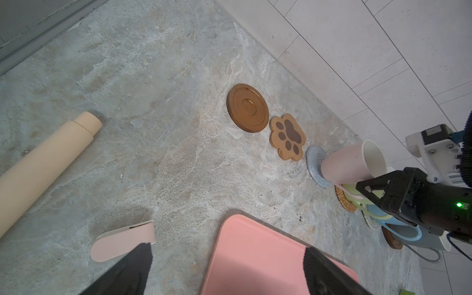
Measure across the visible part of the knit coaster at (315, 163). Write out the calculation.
Actual size: about 10.3 cm
Edge pixels: (315, 146), (320, 186)
Size in the image = sqrt((320 - 315)^2 + (186 - 146)^2) = 40 px
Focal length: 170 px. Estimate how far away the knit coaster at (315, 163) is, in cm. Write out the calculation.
Distance from the camera = focal length * actual size / size in the image = 170 * 10.3 / 40 = 43.8 cm
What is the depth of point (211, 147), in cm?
30.6
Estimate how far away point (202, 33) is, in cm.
37.6
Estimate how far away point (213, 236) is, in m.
0.263
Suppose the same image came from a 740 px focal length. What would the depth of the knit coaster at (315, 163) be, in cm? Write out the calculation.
Distance from the camera = focal length * actual size / size in the image = 740 * 10.3 / 40 = 190.6 cm
